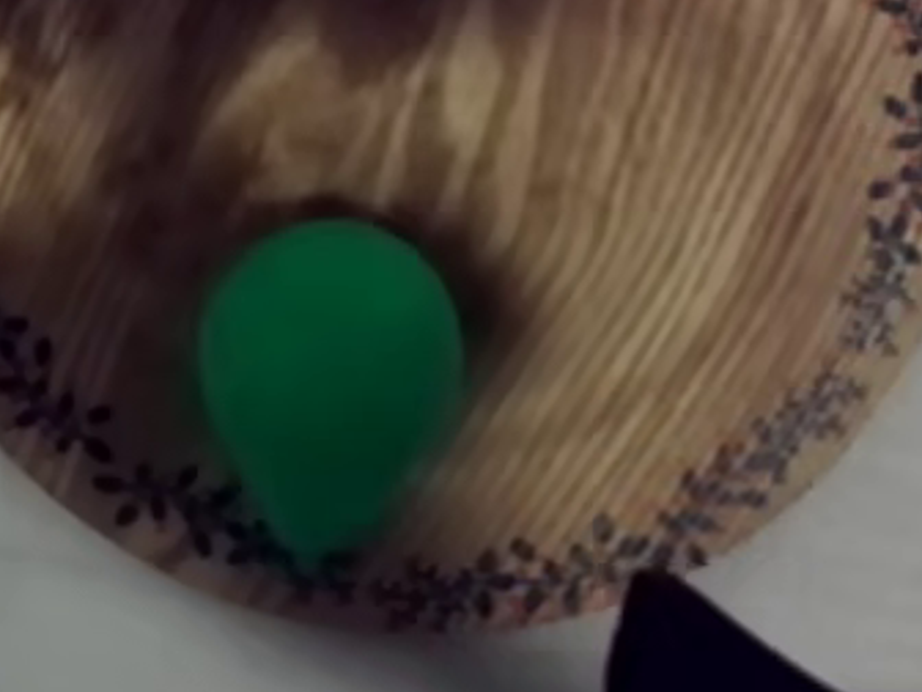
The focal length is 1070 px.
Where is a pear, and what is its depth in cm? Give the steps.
Pixel: (330, 377)
Edge pixels: (256, 245), (408, 490)
Size in the image = √((408 − 256)² + (490 − 245)²) = 288 px
Actual size ≈ 6.6 cm
Depth = focal length × actual size ÷ size in the image = 1070 × 6.6 ÷ 288 = 24.5 cm
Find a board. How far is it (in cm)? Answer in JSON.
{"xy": [635, 160], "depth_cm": 26.0}
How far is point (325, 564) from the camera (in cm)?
28.5
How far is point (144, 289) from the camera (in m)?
0.276
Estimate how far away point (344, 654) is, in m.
0.300
